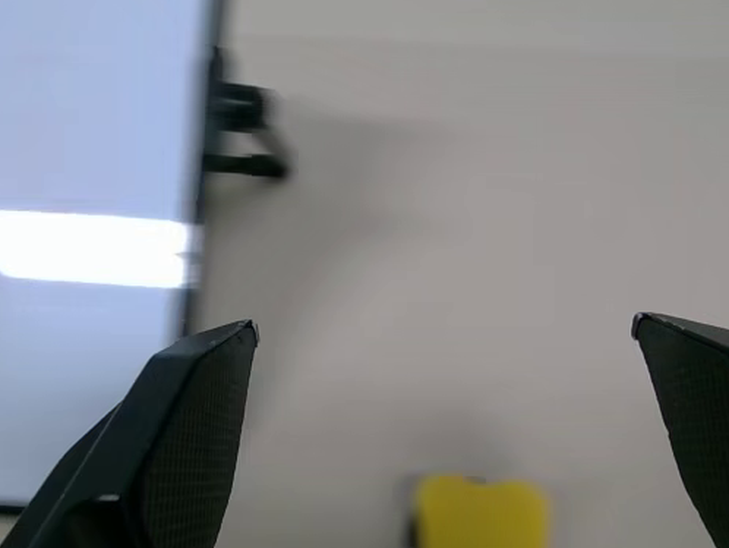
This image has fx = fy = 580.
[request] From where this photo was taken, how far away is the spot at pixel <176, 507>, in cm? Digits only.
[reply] 6.7
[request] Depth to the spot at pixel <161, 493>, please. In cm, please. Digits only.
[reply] 6.4
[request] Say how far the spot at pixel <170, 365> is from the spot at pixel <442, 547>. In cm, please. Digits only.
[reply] 11.7
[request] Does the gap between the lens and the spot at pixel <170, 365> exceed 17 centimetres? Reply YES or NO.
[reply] NO.
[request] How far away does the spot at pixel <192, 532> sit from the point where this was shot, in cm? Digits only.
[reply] 7.2
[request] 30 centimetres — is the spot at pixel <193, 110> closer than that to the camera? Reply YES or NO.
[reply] YES.
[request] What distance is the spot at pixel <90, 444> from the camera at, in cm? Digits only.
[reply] 6.7
